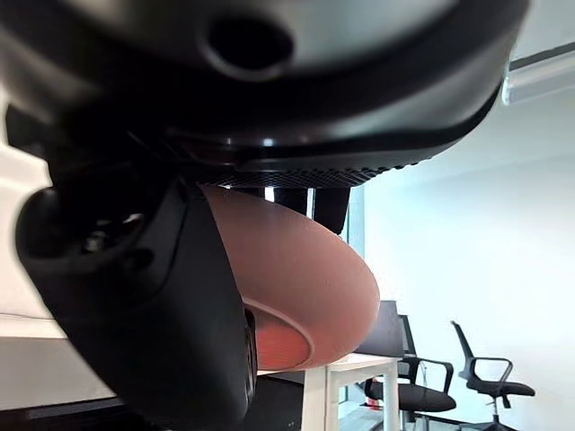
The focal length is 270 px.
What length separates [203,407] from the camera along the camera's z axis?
0.078 meters

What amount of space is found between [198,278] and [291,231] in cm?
4.5

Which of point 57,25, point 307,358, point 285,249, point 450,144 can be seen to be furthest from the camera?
point 307,358

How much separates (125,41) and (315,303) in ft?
0.312

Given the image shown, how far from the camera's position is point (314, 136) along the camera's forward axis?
0.056 m

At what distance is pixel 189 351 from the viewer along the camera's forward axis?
66mm

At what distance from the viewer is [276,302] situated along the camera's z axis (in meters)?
0.103

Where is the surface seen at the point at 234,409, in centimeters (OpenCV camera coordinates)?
(-1.6, 5.9, 8.6)

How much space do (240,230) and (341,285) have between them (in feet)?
0.153

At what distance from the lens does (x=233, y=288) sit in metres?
0.084

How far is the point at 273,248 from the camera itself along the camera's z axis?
10.1cm

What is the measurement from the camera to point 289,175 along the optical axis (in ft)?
0.230

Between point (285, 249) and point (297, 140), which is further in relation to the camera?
point (285, 249)

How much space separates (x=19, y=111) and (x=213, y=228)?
0.044m

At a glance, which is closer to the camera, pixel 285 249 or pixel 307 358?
pixel 285 249

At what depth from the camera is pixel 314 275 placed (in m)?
0.105

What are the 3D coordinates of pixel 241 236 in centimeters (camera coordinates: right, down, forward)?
(-1.6, 0.4, 9.8)

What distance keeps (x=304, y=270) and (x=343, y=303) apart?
0.024m

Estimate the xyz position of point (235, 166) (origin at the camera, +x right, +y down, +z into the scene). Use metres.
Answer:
(-0.012, -0.014, 0.062)

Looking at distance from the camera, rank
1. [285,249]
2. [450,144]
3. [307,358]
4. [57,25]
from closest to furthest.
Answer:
[57,25]
[450,144]
[285,249]
[307,358]

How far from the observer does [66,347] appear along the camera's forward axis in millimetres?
159

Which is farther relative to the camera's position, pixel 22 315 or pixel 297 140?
pixel 22 315
